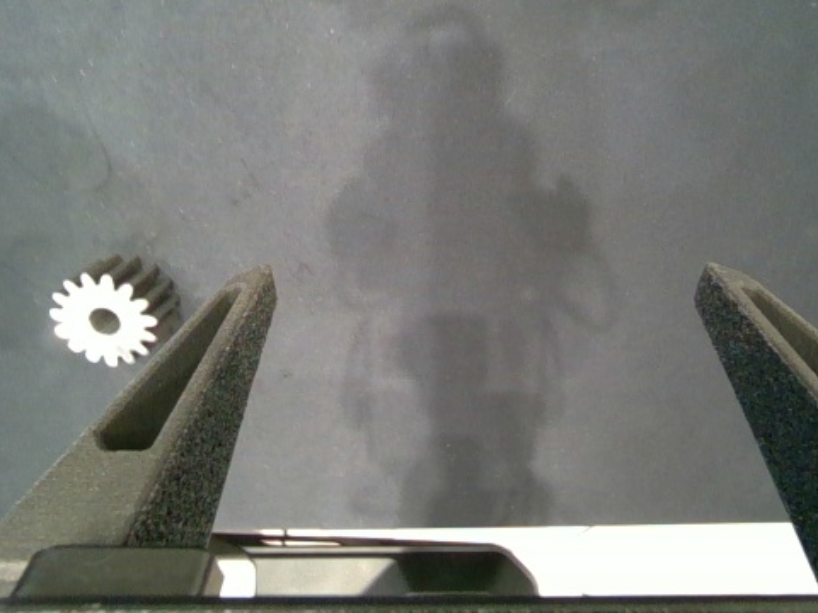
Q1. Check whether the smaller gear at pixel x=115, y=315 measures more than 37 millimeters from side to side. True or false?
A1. true

